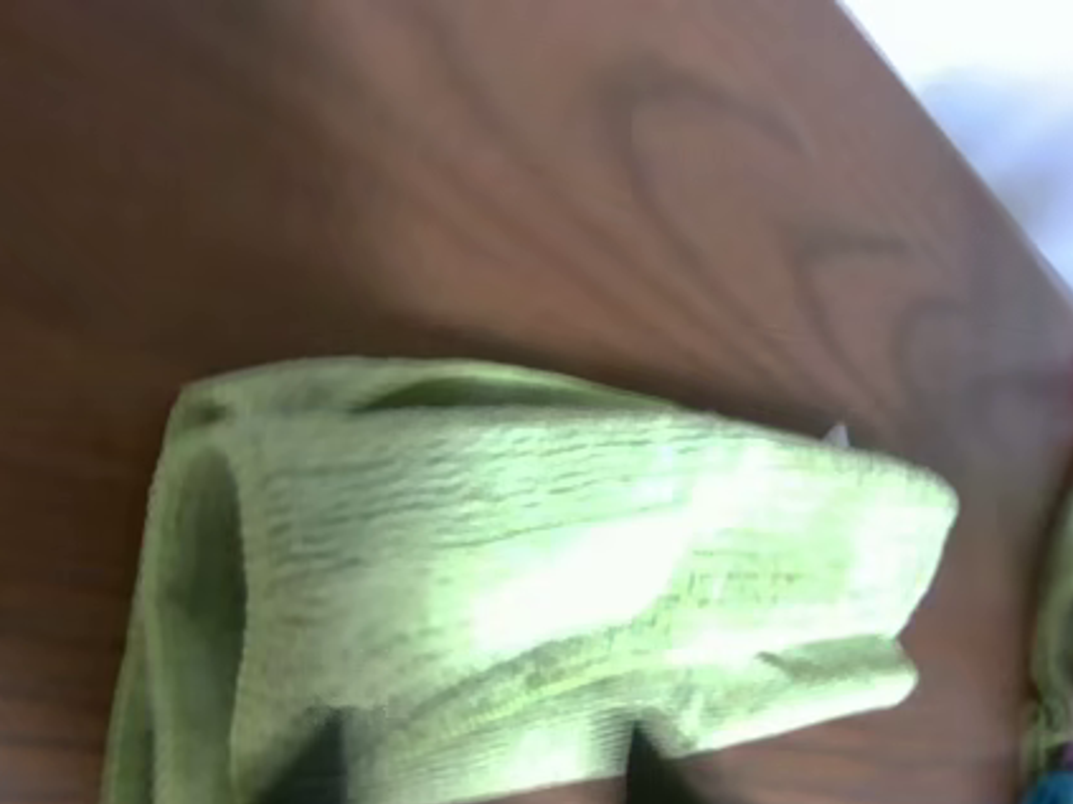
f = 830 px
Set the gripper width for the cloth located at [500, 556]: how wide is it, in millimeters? 106 mm
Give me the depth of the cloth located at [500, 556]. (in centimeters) It's roughly 18.0 cm from the lens.
